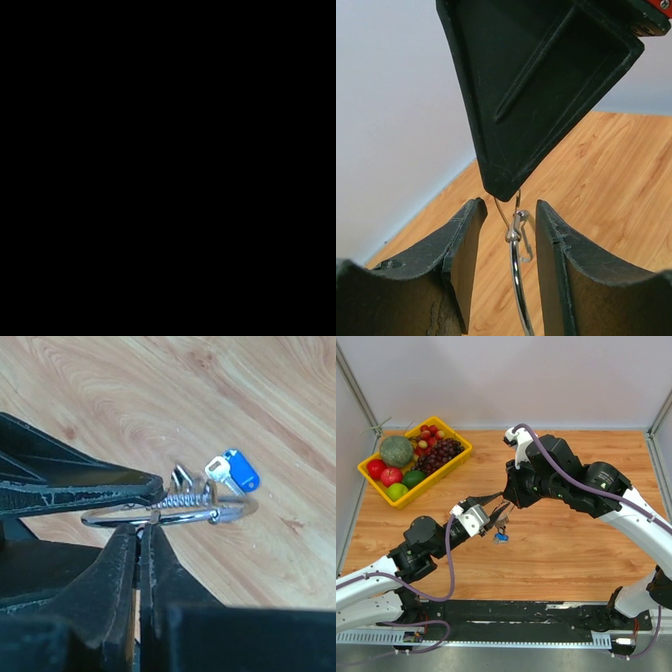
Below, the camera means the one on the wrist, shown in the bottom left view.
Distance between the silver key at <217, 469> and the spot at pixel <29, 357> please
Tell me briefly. roughly 10.3 in
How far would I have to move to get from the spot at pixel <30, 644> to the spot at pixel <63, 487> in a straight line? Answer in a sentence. I'd say 4.4 in.
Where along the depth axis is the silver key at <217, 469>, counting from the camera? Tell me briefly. Somewhere near 18.9 in.
